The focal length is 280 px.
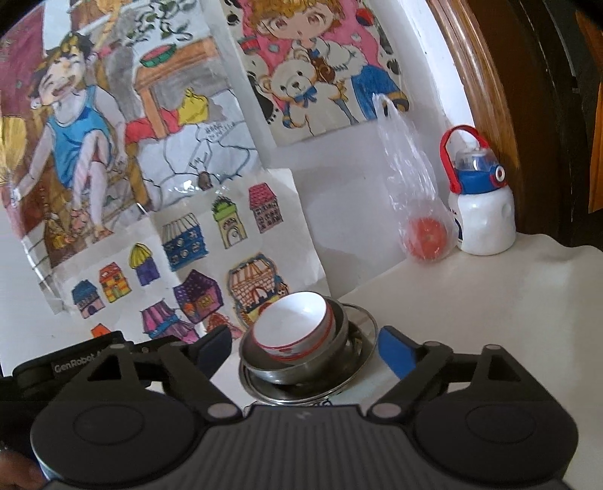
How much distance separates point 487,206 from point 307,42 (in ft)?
1.184

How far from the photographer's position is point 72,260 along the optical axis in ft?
0.933

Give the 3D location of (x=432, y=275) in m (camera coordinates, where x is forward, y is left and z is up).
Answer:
(0.395, -0.193, -0.021)

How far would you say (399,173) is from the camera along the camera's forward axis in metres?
0.361

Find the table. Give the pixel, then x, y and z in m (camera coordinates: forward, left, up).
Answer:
(490,294), at (0.305, -0.241, -0.043)

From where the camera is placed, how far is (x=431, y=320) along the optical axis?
315 mm

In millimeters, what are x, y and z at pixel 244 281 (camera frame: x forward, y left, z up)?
(386, 86, -28)

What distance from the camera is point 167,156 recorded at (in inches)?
12.12

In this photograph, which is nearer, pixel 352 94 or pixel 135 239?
pixel 135 239

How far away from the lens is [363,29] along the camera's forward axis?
0.343m

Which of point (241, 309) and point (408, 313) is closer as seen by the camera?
point (408, 313)

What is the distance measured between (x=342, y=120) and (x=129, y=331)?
0.441 meters

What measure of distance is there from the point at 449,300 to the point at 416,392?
1.040 ft

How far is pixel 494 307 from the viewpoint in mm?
283

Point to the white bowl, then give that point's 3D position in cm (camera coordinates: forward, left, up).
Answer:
(292,326), at (29.2, 1.3, -6.9)

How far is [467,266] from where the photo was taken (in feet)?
1.232

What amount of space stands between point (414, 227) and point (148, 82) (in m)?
0.427

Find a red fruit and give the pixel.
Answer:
[428,234]

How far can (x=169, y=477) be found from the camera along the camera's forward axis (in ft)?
0.106

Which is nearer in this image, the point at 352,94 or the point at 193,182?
the point at 193,182
